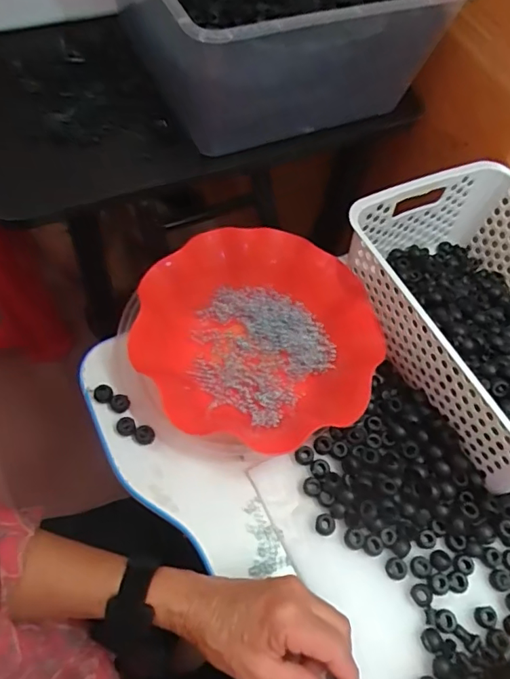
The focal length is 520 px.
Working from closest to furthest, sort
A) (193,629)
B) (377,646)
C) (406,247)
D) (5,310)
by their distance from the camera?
(193,629)
(377,646)
(406,247)
(5,310)

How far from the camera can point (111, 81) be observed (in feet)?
1.854

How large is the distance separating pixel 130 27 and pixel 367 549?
1.902ft

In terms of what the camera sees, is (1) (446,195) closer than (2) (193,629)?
No

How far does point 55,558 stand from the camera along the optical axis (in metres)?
0.392

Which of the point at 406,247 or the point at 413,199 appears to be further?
the point at 406,247

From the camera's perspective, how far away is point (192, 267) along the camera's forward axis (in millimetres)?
556

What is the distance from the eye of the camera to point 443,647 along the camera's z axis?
0.412 meters

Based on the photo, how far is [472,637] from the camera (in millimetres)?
420

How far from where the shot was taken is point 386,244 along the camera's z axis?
1.917ft

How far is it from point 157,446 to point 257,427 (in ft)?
0.312

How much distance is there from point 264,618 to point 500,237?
1.542ft

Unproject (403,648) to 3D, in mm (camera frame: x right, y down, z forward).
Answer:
(120, 249, 415)

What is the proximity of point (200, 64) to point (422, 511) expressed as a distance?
0.428 metres

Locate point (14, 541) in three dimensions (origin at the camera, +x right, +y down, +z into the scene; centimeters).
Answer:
(-18.0, 15.1, 38.6)

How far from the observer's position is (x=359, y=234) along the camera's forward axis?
502mm

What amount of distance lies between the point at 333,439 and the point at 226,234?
0.770ft

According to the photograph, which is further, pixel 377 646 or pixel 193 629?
pixel 377 646

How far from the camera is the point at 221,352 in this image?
52.7cm

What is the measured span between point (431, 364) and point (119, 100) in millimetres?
421

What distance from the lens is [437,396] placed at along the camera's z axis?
48.1 centimetres

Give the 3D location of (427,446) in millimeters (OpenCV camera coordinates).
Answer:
(160, 99, 477)

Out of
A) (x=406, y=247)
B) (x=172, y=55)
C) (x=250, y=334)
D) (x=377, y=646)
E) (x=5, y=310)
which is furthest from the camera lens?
(x=5, y=310)
